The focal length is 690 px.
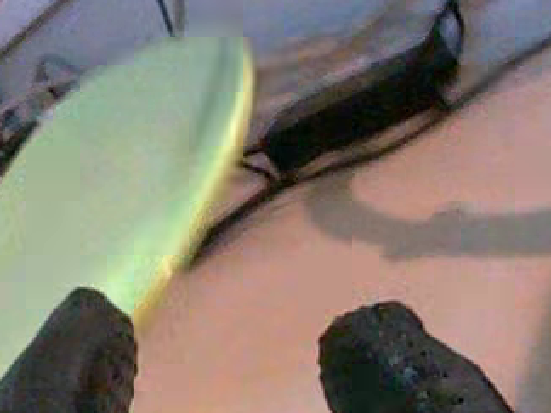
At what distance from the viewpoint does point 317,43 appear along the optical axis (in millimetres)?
512

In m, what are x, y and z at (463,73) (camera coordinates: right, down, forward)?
(0.117, -0.082, 0.459)

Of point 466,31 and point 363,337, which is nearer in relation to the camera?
point 363,337

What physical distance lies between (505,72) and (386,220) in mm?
134

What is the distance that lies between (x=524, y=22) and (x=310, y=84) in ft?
0.502

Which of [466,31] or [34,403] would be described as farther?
[466,31]

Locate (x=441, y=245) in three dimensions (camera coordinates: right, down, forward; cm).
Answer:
(7.2, 1.8, 31.0)

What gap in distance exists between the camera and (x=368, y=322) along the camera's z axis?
0.095m

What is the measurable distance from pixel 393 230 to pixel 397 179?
5.6 centimetres

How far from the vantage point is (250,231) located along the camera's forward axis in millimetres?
445

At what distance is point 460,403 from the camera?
7.4 cm

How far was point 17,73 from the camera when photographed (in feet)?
2.414

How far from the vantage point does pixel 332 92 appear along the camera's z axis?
1.637 feet

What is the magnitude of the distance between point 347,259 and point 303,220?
0.252ft

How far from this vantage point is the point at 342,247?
362 millimetres

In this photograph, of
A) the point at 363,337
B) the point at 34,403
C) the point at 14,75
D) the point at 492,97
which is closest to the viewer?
the point at 34,403

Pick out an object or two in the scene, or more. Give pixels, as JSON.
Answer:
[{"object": "plate", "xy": [55, 231]}]

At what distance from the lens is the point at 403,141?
1.409ft
